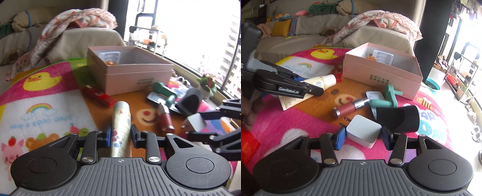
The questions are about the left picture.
<question>Checking: how far is the open pink box at (135, 71) from the cream lotion tube at (121, 120)? [mm] Leave out the unit.</question>
<answer>135</answer>
<question>Going by depth from the camera, is pixel (90, 115) the nearer one relative to the red bar at (98, 96)? Reply YES or NO.</question>
<answer>YES</answer>
<question>The open pink box at (135, 71): more than 500 mm from the lens or not? Reply YES or NO.</question>
<answer>NO</answer>
<question>Tell me how far into the scene the potted plant at (207, 85) sits, measured from the camera. [mm] Leave out the unit.</question>
<answer>1285</answer>
<question>Now determine: the cream lotion tube at (121, 120) or the colourful play mat at (42, 96), which is farther from the camera?</question>
<answer>colourful play mat</answer>
<question>How far away from the viewer does pixel (204, 173) sit? [mm] Leave out the unit.</question>
<answer>39</answer>
<question>Can you tell me which is farther away, pixel (146, 22) or pixel (151, 92)?</question>
<answer>pixel (146, 22)</answer>
<question>what depth is pixel (147, 137) at
[mm] Leave out the unit.</question>
<answer>89</answer>
